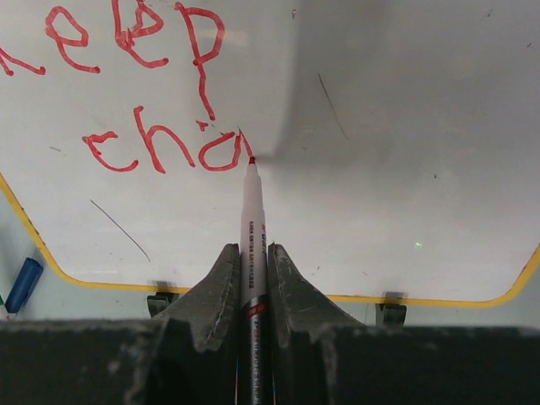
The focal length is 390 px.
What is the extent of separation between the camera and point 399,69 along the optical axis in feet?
0.502

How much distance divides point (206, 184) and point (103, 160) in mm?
53

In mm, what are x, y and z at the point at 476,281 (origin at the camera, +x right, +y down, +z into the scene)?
(117, 45, 225)

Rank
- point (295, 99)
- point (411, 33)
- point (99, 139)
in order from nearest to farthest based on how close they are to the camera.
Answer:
point (411, 33) → point (295, 99) → point (99, 139)

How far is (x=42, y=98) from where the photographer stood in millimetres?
174

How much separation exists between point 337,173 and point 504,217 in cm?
8.6

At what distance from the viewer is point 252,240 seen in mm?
134

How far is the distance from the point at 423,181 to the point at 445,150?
0.018 m

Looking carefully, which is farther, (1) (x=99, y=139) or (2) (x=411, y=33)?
(1) (x=99, y=139)

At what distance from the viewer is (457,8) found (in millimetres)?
138

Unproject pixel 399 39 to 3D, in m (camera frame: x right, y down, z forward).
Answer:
(0.047, -0.060, 0.146)

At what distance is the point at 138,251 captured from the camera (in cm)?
23.7

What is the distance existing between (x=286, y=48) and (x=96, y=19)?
0.075 metres

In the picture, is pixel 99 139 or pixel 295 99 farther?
pixel 99 139

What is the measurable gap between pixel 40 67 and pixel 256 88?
3.68 inches

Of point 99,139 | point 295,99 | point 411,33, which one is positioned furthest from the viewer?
point 99,139

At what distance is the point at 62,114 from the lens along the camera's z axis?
0.179 metres

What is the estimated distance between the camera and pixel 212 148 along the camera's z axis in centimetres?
18.4

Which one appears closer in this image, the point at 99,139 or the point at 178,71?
the point at 178,71

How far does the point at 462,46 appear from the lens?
0.478 feet

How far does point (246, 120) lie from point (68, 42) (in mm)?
79

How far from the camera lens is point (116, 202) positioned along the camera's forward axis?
0.212 meters

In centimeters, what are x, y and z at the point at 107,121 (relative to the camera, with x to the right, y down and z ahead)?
(-7.6, -3.7, 18.0)
